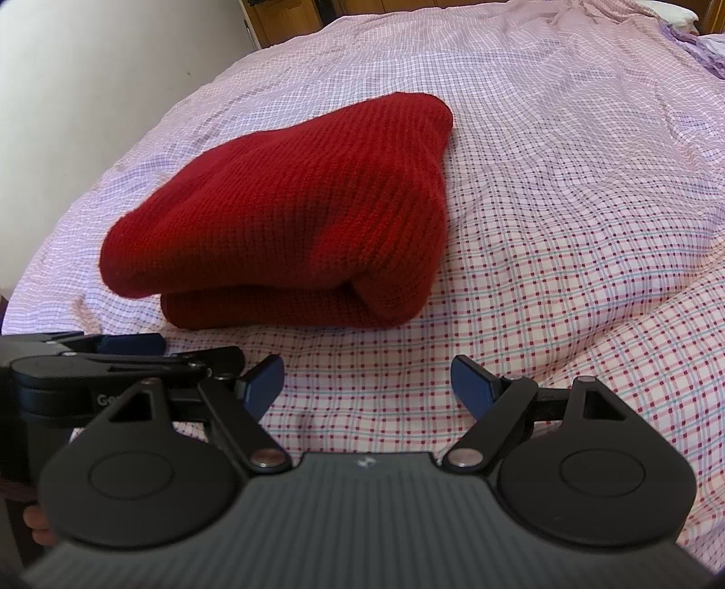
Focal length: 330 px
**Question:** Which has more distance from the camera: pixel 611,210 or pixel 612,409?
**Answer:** pixel 611,210

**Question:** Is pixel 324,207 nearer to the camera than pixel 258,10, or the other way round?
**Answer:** pixel 324,207

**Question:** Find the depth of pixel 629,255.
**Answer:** about 163 millimeters

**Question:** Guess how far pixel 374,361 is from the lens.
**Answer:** about 187 millimeters

